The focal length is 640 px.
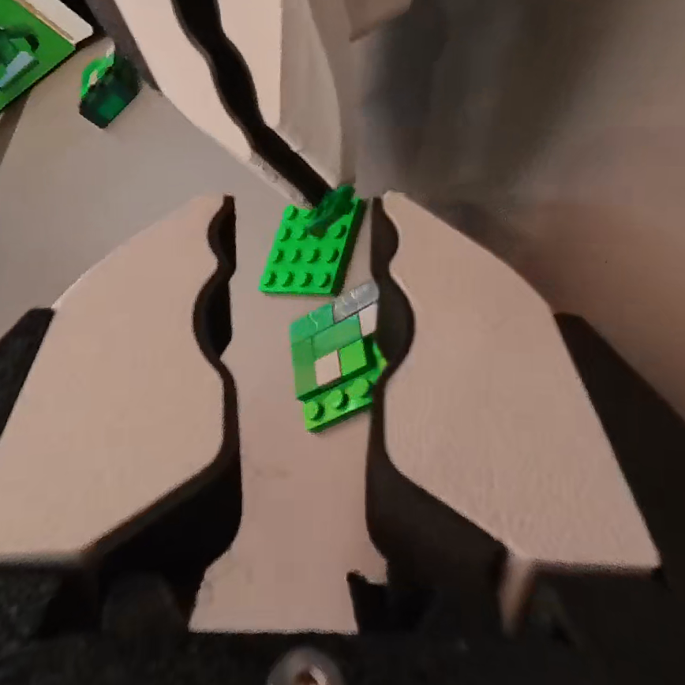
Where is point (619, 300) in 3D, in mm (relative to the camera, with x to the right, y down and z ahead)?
(56, -10, 137)

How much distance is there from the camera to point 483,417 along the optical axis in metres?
0.081

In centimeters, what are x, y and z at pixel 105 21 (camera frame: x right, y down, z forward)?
(-6.9, -9.3, 16.7)

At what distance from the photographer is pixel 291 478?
174 mm

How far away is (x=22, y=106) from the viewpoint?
1.586 ft

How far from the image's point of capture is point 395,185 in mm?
188

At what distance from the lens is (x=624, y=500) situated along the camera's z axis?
0.243ft

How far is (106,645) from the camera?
0.180 feet

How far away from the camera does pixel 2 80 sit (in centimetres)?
47.7

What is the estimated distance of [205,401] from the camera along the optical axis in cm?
8.0

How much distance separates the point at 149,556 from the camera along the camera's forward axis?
70mm

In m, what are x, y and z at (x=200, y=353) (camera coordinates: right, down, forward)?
(-0.020, 0.001, 0.086)
